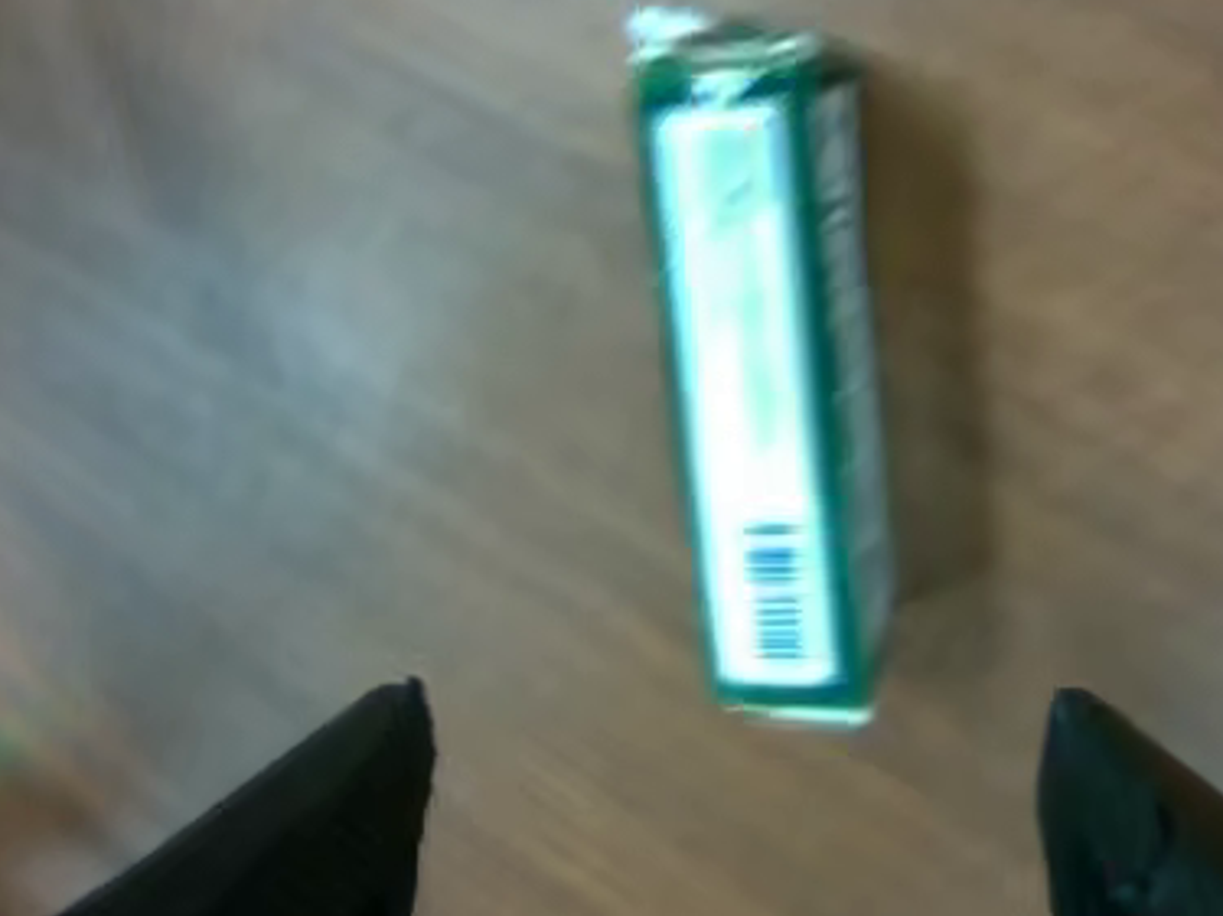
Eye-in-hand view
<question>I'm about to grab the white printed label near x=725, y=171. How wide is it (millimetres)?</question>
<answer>19 millimetres</answer>
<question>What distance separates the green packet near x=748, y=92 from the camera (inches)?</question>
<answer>5.4 inches</answer>
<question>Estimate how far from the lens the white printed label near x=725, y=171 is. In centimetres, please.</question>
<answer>14.1 centimetres</answer>
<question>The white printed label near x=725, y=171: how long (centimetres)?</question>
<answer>8.6 centimetres</answer>
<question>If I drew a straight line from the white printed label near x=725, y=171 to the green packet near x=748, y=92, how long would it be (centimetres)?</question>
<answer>1.1 centimetres</answer>
